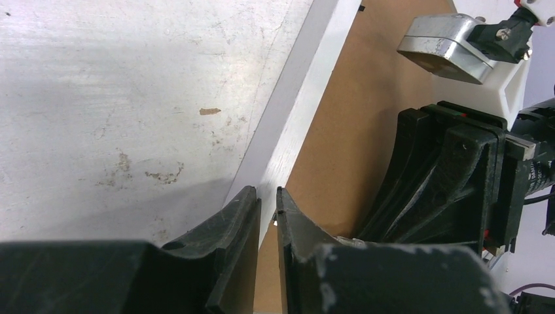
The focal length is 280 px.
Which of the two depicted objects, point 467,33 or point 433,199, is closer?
point 467,33

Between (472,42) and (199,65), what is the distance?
0.461 ft

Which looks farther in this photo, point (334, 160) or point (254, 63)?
point (334, 160)

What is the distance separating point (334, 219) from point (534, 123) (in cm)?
14.7

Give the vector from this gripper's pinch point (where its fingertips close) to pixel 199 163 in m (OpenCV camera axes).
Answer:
(-0.037, -0.015, 0.007)

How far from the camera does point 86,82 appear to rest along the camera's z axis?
0.392ft

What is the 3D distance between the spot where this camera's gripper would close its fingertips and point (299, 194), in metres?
0.04

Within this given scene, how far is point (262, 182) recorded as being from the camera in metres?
0.16

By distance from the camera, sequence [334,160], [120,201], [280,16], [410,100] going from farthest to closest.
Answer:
[410,100]
[334,160]
[280,16]
[120,201]

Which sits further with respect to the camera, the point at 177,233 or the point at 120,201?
the point at 177,233

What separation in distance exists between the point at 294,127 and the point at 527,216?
0.81m

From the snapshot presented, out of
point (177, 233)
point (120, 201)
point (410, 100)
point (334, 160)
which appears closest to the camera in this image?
point (120, 201)

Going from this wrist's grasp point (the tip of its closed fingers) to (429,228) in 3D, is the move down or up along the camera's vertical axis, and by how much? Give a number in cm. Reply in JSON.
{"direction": "down", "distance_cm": 2.9}

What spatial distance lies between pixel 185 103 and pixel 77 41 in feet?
0.17

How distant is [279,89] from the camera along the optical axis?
0.18 metres

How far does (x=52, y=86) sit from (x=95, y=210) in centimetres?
5.6

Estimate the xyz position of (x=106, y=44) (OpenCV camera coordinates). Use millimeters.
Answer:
(-74, -50, 122)

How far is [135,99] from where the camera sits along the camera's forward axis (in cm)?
13.2

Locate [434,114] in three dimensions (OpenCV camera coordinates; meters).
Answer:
(0.106, -0.031, 0.188)

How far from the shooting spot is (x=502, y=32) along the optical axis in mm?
135

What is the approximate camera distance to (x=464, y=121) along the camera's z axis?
166 mm

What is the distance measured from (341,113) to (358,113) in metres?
0.02

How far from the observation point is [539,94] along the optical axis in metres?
0.60

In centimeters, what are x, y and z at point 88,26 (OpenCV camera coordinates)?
(-7.9, -5.6, 11.7)

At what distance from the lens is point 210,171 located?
0.16 m

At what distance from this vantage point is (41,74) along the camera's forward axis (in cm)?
11.0

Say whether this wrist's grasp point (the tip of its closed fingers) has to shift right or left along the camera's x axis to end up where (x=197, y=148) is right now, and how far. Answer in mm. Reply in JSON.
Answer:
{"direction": "left", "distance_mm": 38}
